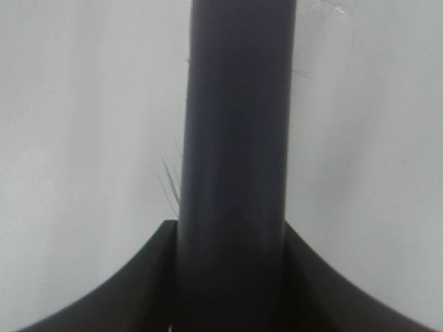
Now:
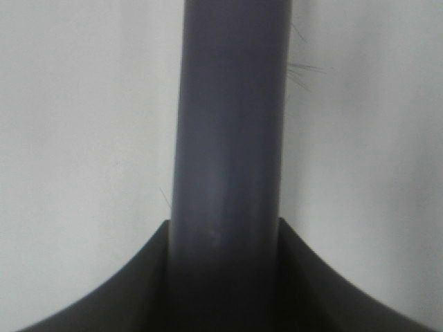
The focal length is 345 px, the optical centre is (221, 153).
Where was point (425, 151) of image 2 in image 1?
[352, 203]
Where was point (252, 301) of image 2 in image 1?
moved
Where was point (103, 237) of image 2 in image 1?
[60, 247]
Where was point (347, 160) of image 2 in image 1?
[290, 202]
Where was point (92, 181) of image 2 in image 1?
[58, 193]
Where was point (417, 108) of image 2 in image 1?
[351, 167]
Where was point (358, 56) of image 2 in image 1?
[311, 117]
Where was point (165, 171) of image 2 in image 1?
[130, 192]
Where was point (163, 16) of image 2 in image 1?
[151, 52]
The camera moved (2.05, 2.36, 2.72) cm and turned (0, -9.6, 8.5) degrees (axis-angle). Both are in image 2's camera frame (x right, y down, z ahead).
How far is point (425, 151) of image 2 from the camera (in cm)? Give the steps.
In image 1: (352, 203)
Lens distortion: small
Without the rotation = (352, 203) rotated by (0, 9.6, -8.5) degrees = (430, 181)
Parallax in y = 181 - 151 = 30 px
Pixels from centre = 181 - 153 = 28 px
Depth = (focal length * move down - pixels from centre * move ahead) / parallax = (345 * 2.36 - 28 * 2.72) / 30 = (814.2 - 76.16) / 30 = 738.04 / 30 = 24.6 cm
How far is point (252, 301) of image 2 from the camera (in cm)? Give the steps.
In image 1: it moved, so can't triangulate
Estimated depth ≈ 9.0 cm
